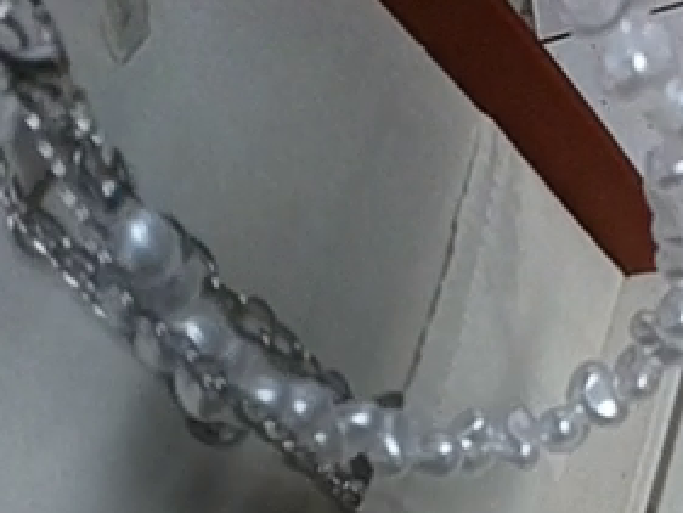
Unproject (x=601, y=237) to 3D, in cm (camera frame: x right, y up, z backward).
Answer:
(5.7, 0.5, -17.8)

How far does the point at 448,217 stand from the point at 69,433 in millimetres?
78

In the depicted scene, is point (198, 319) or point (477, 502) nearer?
point (198, 319)

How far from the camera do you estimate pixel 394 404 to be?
0.424ft

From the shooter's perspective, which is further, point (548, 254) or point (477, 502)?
point (548, 254)

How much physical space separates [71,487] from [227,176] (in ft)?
0.156

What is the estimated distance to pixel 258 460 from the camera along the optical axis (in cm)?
11.4

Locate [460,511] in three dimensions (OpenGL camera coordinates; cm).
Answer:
(2.0, -4.2, -13.2)

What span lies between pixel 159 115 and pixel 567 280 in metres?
0.094

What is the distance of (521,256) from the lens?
0.158 meters

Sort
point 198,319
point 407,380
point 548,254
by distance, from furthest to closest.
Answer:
point 548,254 > point 407,380 > point 198,319

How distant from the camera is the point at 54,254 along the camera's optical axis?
0.097m

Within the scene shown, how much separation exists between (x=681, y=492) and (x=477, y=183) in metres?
0.081

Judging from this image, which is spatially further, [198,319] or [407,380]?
[407,380]

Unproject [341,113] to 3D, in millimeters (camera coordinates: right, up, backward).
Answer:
(0, 23, -134)

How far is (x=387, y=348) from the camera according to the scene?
0.131 meters

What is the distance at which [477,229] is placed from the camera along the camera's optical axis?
0.151 metres

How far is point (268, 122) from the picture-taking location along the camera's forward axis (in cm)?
12.3

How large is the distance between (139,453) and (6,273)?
2.8cm

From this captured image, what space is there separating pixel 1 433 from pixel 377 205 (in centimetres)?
7.1

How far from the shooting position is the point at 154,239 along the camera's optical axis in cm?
10.3

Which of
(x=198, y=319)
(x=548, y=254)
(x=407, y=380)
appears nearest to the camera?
(x=198, y=319)

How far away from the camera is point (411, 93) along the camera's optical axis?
0.482 feet
